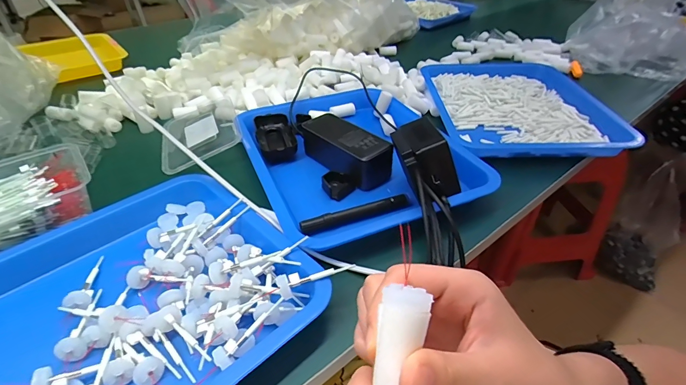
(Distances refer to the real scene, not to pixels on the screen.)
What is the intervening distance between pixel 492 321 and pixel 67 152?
0.50 meters

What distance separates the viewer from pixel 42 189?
393 millimetres

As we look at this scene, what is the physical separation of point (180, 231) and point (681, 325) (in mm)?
1564

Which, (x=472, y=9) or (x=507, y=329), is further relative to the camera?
(x=472, y=9)

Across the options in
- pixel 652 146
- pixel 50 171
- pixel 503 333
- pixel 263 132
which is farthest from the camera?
pixel 652 146

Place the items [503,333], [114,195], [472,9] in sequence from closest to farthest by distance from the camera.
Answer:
[503,333], [114,195], [472,9]

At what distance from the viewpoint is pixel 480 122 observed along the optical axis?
588mm

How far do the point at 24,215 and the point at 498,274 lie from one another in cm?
127.1

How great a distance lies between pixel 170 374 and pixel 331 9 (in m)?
0.73

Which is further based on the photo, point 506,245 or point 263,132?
point 506,245

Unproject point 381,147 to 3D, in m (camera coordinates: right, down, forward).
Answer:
(0.047, -0.055, 0.445)

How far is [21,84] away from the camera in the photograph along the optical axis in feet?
1.92

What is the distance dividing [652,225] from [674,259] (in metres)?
0.14

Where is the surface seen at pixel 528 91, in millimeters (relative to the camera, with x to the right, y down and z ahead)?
(330, -179, 646)

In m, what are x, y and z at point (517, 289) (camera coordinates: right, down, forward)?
(0.596, 0.332, 1.241)

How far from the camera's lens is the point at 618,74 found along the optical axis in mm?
756

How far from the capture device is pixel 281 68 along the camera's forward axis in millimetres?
716

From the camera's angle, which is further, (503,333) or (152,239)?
(152,239)

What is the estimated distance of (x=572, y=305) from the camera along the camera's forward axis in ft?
3.96

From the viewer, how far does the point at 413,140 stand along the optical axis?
39.5 cm

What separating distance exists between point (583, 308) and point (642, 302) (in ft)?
0.76

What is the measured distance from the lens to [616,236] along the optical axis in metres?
1.29

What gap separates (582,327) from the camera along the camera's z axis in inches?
45.86
